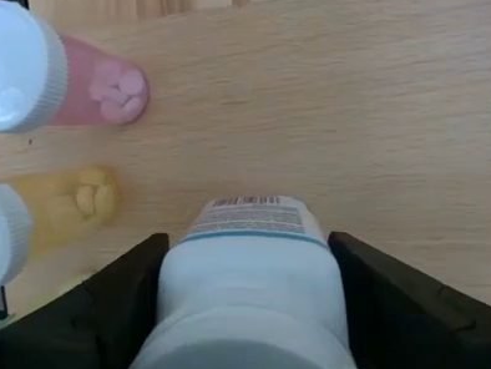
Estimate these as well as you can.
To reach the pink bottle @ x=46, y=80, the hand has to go left.
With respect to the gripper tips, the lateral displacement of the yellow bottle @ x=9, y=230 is 5 cm left.
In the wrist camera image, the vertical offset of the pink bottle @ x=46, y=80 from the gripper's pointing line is 5 cm up.
